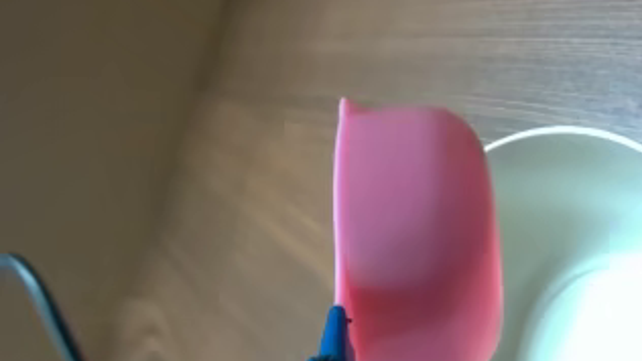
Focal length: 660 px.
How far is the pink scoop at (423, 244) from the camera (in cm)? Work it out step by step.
Physical span ~ 3.4 cm
Opposite edges: (336, 247), (497, 242)
Span in the image = sqrt((497 - 336)**2 + (247 - 242)**2) = 161 px
Distance = focal length * physical span / span in the image = 660 * 3.4 / 161 = 13.9 cm
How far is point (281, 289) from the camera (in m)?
0.579
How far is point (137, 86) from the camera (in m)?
0.859
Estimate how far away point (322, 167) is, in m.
0.569
